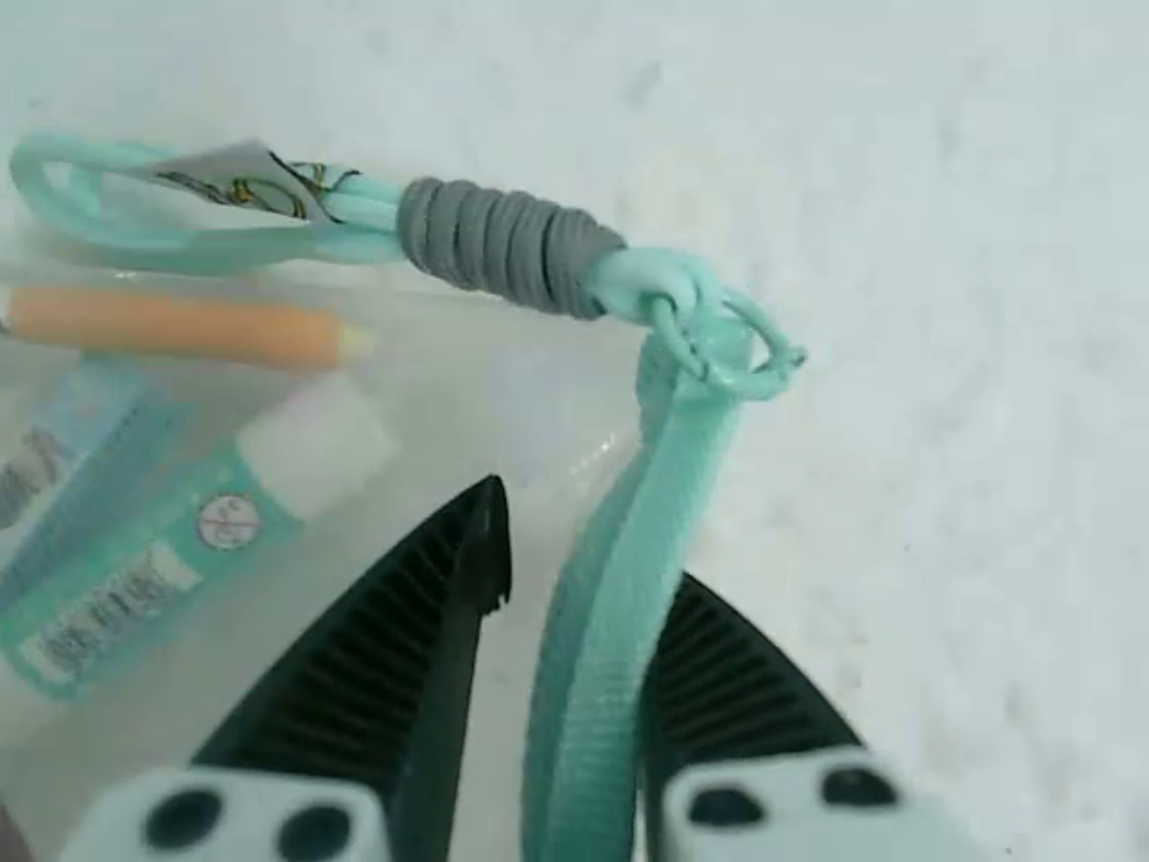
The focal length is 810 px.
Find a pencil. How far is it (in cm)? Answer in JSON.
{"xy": [171, 320], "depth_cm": 15.6}
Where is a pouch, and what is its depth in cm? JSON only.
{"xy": [604, 627], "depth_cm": 10.5}
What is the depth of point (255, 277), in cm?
16.6
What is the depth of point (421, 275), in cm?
16.4
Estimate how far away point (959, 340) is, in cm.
16.3
